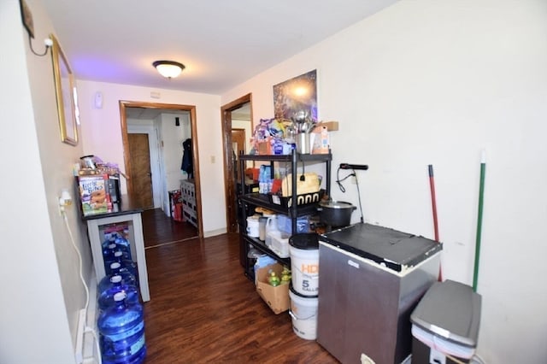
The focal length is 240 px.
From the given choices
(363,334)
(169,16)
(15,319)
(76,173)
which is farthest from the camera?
(76,173)

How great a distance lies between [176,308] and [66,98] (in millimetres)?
1897

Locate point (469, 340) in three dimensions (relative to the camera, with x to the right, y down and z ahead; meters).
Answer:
(0.73, 0.59, 0.90)

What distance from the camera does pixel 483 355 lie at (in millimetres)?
1301

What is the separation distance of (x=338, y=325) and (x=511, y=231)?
102 cm

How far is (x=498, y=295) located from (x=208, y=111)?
3698 mm

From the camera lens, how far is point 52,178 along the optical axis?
1223 mm

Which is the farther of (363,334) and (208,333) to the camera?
(208,333)

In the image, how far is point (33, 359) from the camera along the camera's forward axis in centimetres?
108

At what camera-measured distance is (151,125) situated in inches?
224

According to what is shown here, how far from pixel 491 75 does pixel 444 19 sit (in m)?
0.41

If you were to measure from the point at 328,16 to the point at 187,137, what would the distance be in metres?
4.29

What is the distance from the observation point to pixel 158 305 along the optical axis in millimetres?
2090

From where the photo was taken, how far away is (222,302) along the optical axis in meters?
2.11

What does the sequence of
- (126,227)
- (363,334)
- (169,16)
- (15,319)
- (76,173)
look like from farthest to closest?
(126,227), (76,173), (169,16), (363,334), (15,319)

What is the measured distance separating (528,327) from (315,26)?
6.98 feet

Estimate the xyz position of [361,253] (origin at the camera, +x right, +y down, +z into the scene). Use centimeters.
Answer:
(47, 38, 129)

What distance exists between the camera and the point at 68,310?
3.88 feet

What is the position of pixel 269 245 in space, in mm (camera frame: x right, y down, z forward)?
(-34, 556, 2115)

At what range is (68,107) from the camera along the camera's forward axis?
6.48 ft

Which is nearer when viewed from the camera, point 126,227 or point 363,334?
point 363,334

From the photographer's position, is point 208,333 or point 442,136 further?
point 208,333

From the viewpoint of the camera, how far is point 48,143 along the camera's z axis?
1.23m
